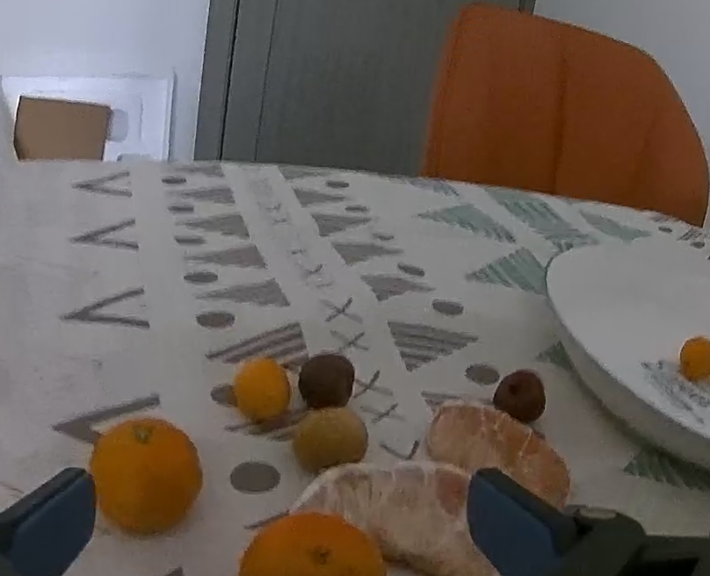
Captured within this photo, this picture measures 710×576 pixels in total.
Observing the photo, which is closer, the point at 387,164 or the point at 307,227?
the point at 307,227

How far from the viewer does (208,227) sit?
405 mm

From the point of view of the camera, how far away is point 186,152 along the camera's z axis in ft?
5.541

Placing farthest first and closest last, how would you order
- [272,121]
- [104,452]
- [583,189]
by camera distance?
1. [272,121]
2. [583,189]
3. [104,452]

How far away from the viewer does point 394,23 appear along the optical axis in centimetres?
165.9

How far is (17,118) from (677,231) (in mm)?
1507

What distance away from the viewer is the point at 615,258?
0.404 meters

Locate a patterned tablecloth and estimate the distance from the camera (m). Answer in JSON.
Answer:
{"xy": [81, 298], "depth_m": 0.311}

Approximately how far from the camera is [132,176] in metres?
0.459

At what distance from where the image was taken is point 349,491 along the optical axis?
22.1cm

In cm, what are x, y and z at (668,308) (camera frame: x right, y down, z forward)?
(20.8, 1.1, 39.8)

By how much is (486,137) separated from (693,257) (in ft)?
1.048

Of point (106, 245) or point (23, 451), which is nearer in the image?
point (23, 451)

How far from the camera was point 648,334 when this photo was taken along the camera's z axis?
1.254 ft

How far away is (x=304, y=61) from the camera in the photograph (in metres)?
1.649

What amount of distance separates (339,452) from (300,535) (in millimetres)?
69

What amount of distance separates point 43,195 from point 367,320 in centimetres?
24.7

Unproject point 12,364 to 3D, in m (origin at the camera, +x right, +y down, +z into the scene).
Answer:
(-0.147, 0.032, 0.254)
